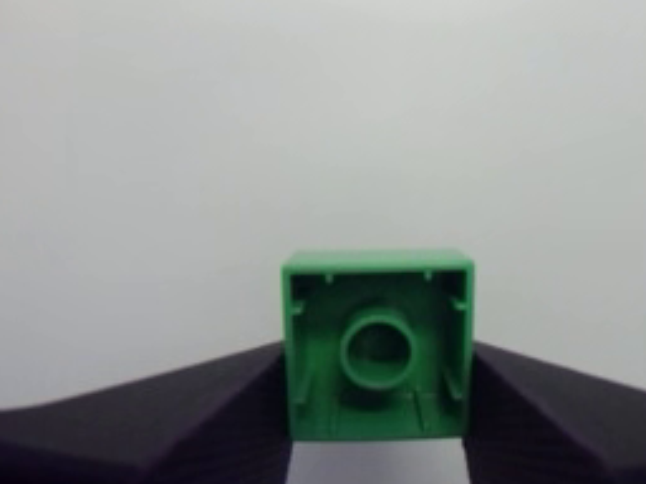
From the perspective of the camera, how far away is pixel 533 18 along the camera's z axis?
16.4 cm

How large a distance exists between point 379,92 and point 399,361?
0.313 ft

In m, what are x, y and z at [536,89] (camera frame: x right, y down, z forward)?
(0.066, -0.047, 0.165)

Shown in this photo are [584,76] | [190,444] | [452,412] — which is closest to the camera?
[190,444]

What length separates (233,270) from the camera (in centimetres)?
17.6

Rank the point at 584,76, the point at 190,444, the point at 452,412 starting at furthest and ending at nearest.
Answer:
the point at 584,76, the point at 452,412, the point at 190,444

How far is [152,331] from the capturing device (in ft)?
0.588

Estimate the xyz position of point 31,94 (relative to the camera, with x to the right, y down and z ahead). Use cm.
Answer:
(-10.4, -5.0, 17.8)

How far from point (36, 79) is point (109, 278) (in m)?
0.075

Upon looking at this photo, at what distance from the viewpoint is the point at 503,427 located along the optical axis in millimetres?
79

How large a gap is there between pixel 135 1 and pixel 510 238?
146 mm

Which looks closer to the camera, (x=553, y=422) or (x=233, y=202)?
(x=553, y=422)

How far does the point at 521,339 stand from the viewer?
0.170 m

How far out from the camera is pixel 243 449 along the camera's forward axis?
0.253 feet

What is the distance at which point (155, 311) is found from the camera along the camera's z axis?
0.586ft

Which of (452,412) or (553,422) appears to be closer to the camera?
(553,422)

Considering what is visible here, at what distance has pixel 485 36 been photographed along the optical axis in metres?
0.166

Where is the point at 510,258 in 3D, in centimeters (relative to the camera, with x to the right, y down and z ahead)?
(5.7, 0.5, 16.9)

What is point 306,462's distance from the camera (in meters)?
0.178

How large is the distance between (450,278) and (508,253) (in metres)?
0.074

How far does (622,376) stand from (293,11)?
0.161 metres

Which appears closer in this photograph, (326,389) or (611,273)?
(326,389)

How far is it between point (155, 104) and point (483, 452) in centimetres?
14.2
